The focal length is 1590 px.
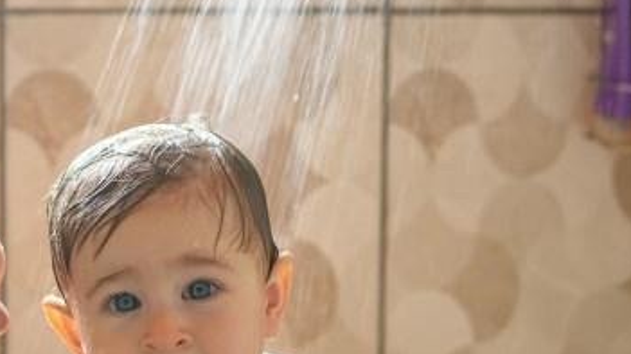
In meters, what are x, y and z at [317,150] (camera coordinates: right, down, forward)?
(0.00, -0.03, 1.72)

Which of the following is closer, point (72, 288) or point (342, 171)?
point (72, 288)

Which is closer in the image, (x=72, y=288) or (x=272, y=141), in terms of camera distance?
(x=72, y=288)

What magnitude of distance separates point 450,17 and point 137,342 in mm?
770

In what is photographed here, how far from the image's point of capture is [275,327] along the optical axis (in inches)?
45.3

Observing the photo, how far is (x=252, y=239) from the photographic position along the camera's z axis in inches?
42.7

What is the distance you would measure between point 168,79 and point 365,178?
0.24 m

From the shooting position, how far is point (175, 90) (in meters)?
1.68

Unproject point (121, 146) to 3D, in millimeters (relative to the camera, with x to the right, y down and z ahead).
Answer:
(-131, -21, 1069)

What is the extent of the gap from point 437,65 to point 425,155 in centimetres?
10

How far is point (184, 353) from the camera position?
3.46 feet

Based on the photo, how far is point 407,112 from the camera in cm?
173

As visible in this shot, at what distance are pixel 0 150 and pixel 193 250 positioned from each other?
0.70m

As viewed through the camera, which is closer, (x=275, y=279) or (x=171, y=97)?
(x=275, y=279)

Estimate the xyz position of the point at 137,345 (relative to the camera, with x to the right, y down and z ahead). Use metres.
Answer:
(-0.12, 0.11, 1.05)

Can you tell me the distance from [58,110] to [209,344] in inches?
27.3

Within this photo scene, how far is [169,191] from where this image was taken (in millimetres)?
1051

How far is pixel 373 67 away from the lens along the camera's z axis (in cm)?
172

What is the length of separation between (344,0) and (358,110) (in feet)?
0.39

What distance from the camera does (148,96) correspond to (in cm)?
169

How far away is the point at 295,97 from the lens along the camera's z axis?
1700mm
